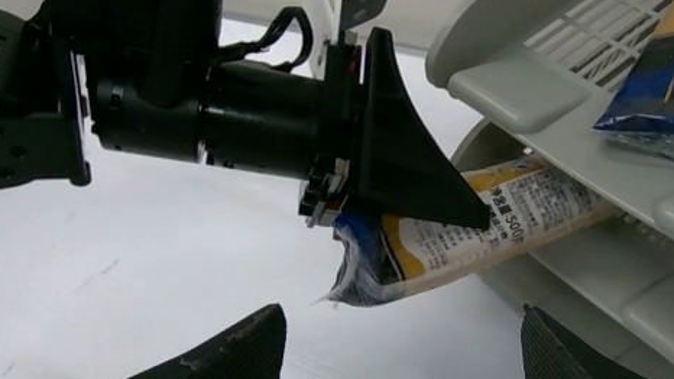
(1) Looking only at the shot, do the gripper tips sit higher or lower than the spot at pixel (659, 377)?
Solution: Higher.
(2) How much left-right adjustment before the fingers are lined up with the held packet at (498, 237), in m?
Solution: Right 0.047 meters.
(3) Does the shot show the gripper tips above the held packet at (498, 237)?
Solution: No.
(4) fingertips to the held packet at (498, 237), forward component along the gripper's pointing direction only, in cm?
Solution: 12.9 centimeters.
